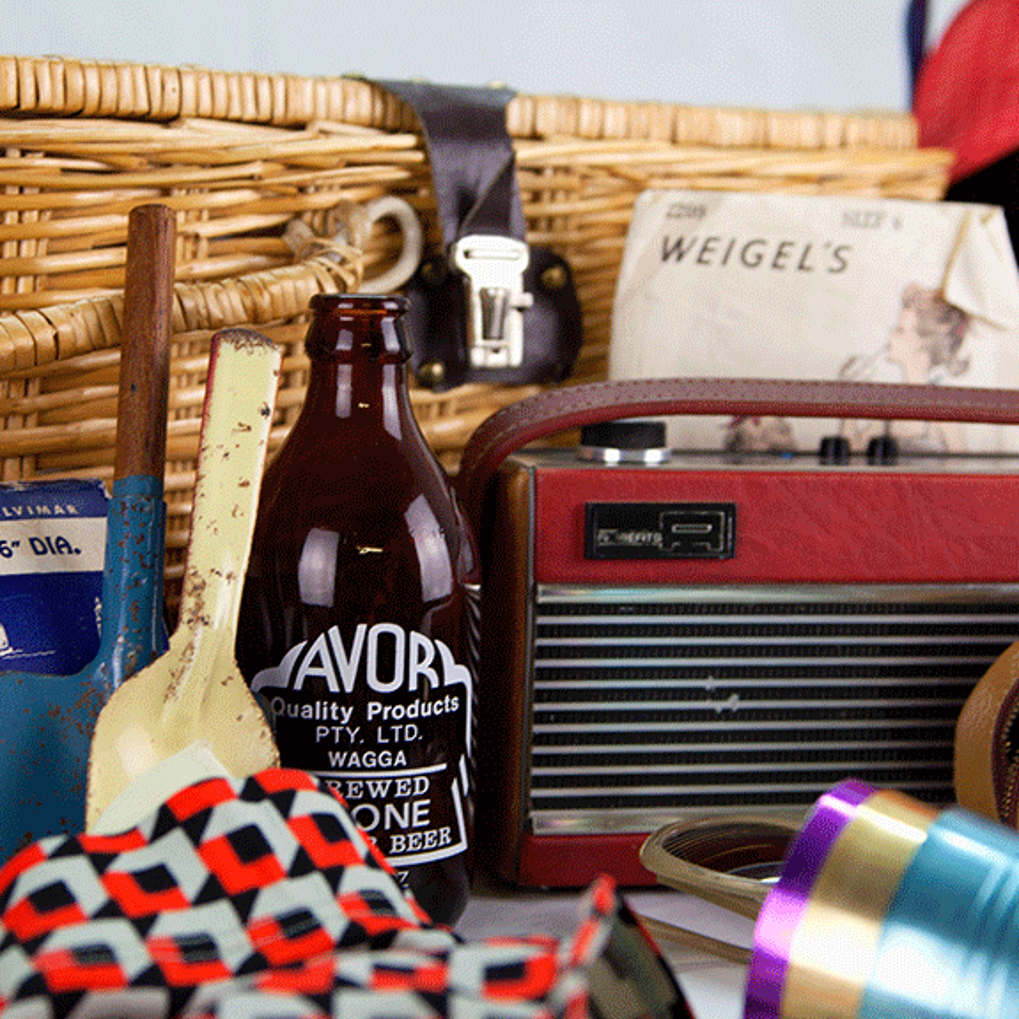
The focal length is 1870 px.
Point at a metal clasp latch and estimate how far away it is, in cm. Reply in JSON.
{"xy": [493, 296], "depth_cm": 77.2}
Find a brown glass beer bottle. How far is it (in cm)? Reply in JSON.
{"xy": [365, 605], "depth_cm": 59.1}
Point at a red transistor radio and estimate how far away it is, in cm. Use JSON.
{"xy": [793, 596], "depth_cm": 67.2}
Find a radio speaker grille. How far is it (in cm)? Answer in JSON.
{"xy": [768, 690], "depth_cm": 67.8}
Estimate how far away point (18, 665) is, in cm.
59.2
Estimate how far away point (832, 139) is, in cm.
85.9
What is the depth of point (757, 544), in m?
0.670
